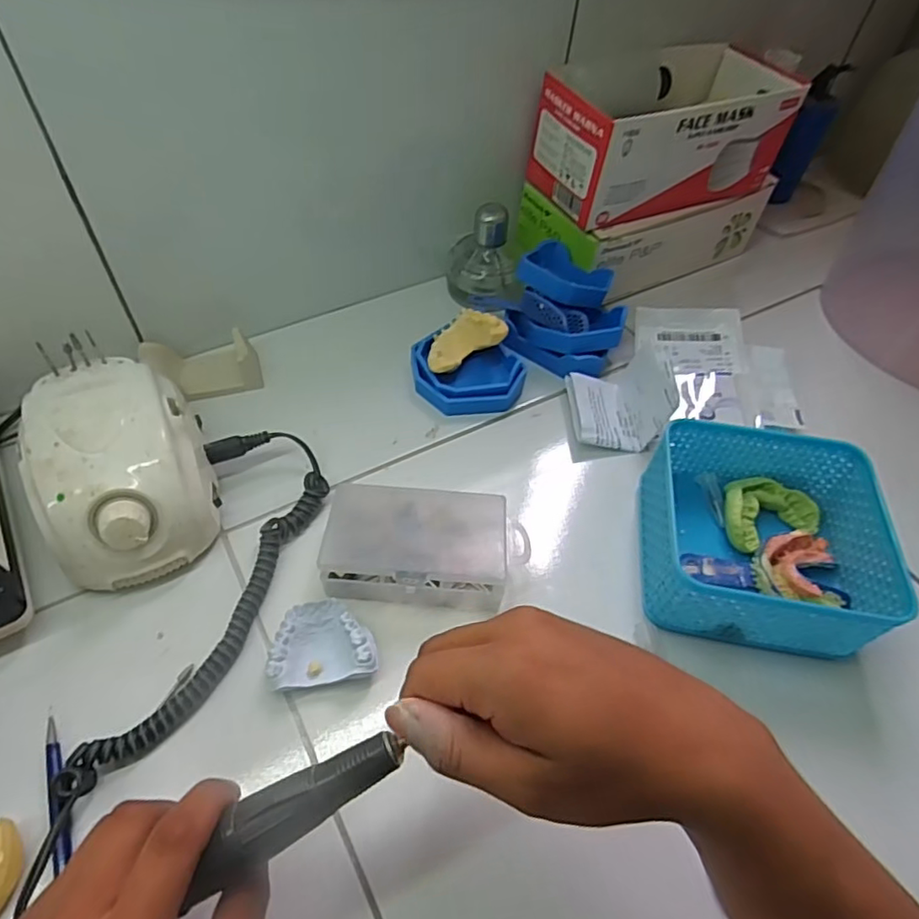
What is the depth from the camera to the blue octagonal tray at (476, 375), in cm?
49.4
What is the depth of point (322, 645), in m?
0.348
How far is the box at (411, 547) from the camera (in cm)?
39.1
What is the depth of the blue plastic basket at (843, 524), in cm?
37.8
